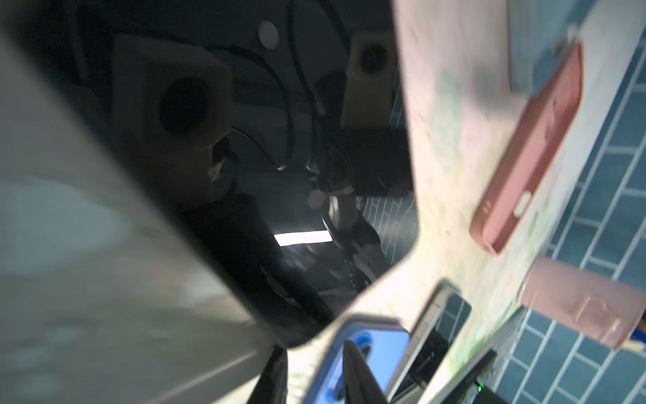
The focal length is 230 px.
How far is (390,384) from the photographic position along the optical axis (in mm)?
165

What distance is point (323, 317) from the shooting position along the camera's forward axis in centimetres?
10.6

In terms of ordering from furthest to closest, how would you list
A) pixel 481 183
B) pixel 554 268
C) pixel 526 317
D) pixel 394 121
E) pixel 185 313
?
pixel 526 317 > pixel 554 268 > pixel 481 183 > pixel 394 121 > pixel 185 313

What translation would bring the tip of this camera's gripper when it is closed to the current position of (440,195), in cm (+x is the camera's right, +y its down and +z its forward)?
(7.6, -6.5, 4.1)

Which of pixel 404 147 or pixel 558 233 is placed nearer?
pixel 404 147

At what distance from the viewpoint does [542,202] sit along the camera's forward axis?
292 mm

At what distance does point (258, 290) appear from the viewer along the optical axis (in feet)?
0.262

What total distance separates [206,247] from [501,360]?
2.348 ft

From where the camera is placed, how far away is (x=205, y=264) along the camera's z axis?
66mm

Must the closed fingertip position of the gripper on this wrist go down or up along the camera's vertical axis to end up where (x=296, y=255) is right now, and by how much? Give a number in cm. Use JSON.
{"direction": "up", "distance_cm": 3.8}

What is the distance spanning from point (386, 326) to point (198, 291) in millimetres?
113

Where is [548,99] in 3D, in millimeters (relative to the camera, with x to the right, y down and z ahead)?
(169, -82, 163)

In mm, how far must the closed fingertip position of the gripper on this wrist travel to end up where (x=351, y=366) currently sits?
22

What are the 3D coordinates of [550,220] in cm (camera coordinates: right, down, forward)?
(38.2, -0.1, 36.5)

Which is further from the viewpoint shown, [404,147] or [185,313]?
[404,147]

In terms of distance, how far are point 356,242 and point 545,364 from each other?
0.739 metres

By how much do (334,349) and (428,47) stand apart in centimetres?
13.6

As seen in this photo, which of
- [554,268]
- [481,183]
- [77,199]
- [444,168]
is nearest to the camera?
[77,199]

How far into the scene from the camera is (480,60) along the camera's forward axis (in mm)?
116

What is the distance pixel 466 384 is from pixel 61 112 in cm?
47.0

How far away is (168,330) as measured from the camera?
66 millimetres

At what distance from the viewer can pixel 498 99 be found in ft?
0.459

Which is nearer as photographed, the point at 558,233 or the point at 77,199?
the point at 77,199

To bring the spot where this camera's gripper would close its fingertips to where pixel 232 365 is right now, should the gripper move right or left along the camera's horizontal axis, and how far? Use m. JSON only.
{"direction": "left", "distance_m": 0.029}

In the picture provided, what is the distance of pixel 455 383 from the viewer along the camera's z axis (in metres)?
0.316

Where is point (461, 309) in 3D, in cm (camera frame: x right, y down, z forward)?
(12.5, 7.0, 19.2)

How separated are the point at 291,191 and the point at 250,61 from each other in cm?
3.5
